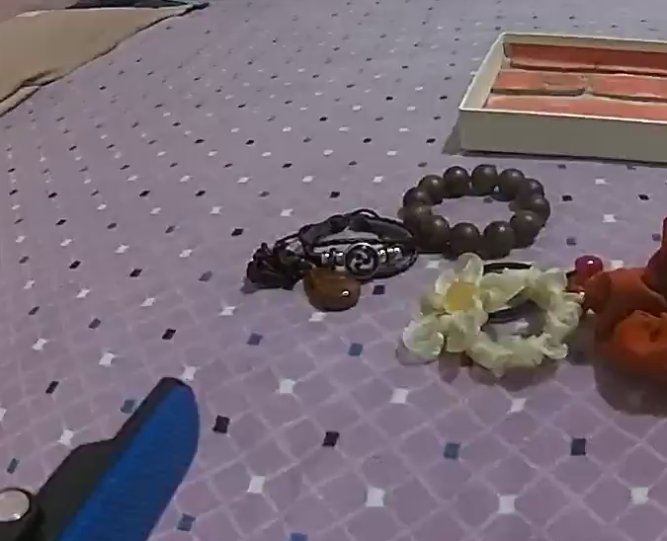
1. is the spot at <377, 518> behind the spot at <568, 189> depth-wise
Nope.
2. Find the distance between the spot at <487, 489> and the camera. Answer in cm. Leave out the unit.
22.6
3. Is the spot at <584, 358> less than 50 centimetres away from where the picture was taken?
Yep.
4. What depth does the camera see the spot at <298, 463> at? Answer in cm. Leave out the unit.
25.1
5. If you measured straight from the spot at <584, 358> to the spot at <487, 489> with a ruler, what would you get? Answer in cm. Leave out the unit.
8.1
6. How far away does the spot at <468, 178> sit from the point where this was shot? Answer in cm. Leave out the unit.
40.2
